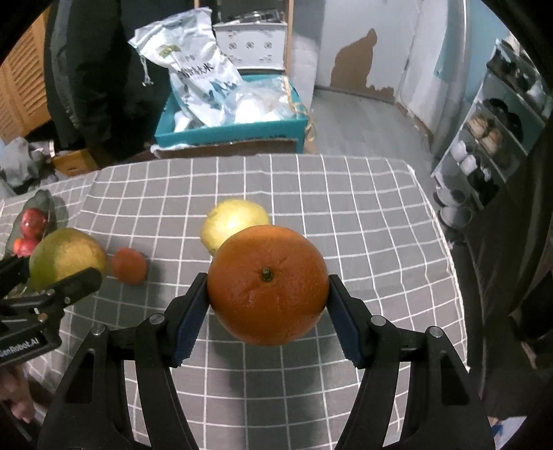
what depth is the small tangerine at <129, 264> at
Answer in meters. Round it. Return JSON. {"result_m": 0.21}
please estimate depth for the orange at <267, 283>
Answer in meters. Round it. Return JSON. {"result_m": 0.09}
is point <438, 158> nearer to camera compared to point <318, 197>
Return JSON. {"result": false}
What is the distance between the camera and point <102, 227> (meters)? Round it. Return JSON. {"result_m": 0.26}
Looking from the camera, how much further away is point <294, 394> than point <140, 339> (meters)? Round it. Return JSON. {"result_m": 0.11}
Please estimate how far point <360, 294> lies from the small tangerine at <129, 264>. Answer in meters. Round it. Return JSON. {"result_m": 0.28}
